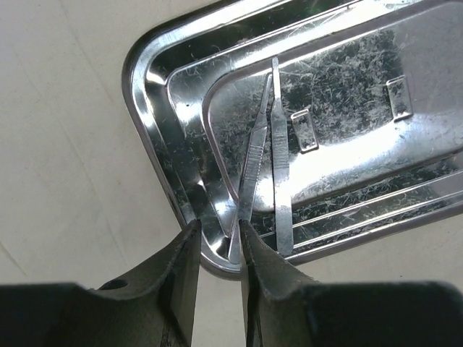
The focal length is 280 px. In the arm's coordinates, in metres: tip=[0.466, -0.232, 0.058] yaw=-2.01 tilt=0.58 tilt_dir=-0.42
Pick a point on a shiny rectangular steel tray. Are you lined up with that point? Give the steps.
Shiny rectangular steel tray: pixel (370, 68)
Going straight down, the gripper lands at: (223, 198)
Offset right in the picture: about 0.085 m
Offset up in the picture: about 0.080 m
Picture right, in the arm's axes = (cos(yaw), sin(yaw)) = (cos(-2.01), sin(-2.01)) = (-0.425, -0.905)
Picture up, in the arm's axes = (-sin(yaw), cos(yaw)) = (0.905, -0.425)
Move = offset right * picture right + offset up * picture up = 0.085 * (-0.425, -0.905) + 0.080 * (0.905, -0.425) = (0.036, -0.111) m
Goal = tip + move = (0.466, -0.232) + (0.036, -0.111) = (0.502, -0.343) m
Distance to move = sqrt(0.036^2 + (-0.111)^2) = 0.117 m
Lined up (within 0.02 m)? 0.117 >= 0.02, so no
